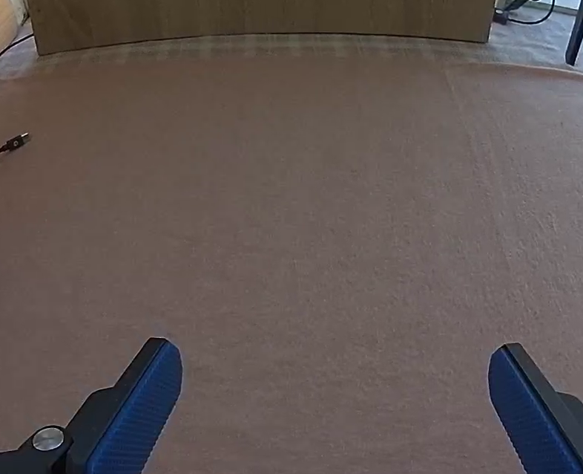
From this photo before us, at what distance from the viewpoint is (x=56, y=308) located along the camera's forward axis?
11.32 inches

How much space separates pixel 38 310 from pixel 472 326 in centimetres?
29.7

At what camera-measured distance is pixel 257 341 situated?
27.5cm

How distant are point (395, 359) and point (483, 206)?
0.146 m

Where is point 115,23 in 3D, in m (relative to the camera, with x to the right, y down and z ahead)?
(-0.210, -0.243, 0.462)

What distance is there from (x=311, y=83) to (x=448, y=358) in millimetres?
285

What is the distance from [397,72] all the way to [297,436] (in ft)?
1.168

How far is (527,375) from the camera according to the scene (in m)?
0.090

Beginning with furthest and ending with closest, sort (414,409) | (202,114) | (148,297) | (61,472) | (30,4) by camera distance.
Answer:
(30,4)
(202,114)
(148,297)
(414,409)
(61,472)

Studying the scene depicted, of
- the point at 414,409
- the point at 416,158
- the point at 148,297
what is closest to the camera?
the point at 414,409

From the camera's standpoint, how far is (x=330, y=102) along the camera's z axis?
405mm

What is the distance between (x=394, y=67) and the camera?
1.445ft

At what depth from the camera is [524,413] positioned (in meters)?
0.086

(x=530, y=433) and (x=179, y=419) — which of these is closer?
(x=530, y=433)

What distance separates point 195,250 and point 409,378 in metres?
0.166

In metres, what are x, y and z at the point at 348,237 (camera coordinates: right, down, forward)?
(0.040, 0.000, 0.318)

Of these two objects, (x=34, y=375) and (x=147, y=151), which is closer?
(x=34, y=375)

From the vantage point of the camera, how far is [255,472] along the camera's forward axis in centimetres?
22.9

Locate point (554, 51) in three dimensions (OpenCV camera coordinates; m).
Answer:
(0.332, -0.236, 0.478)

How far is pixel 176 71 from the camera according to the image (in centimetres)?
44.2

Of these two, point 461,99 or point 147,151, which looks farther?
point 461,99

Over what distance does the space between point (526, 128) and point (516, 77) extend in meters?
0.089

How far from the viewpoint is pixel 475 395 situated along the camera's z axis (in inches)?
9.78
